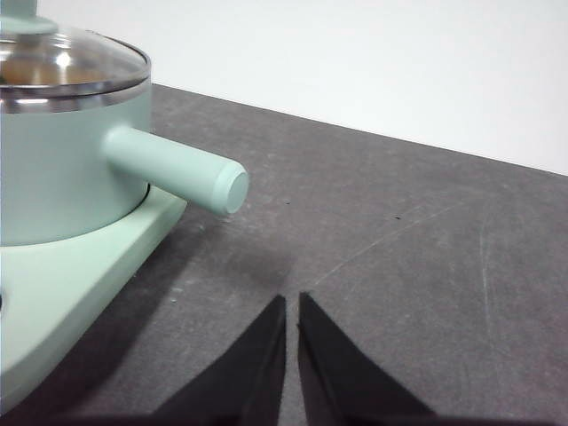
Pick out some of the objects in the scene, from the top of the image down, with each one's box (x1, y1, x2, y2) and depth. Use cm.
mint green pot: [0, 0, 248, 246]; 22.3 cm
mint green stove: [0, 0, 248, 413]; 23.9 cm

